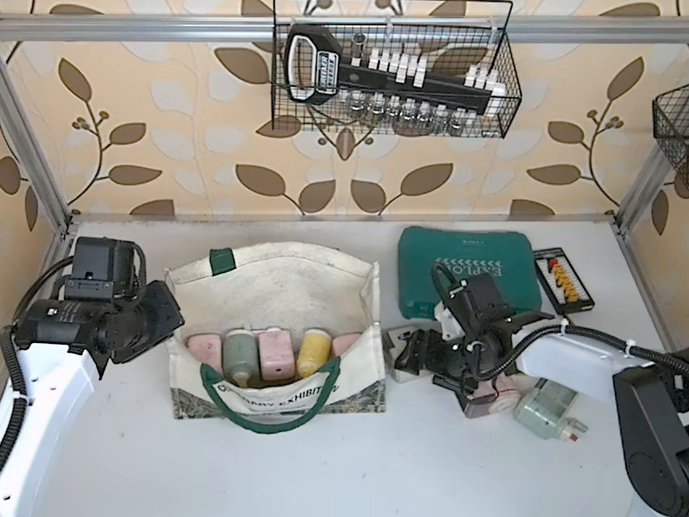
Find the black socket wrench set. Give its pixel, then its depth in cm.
(367, 84), 86.5 cm
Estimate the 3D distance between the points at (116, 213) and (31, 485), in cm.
87.0
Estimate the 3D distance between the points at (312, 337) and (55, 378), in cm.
49.6
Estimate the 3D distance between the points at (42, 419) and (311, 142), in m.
0.773
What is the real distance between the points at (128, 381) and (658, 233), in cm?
103.8
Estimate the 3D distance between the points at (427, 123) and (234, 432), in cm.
53.9
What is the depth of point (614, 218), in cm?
124.0
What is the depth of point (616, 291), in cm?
110.8
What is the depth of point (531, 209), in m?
1.237
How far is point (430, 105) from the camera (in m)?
0.878
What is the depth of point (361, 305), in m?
0.824
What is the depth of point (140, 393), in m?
0.972
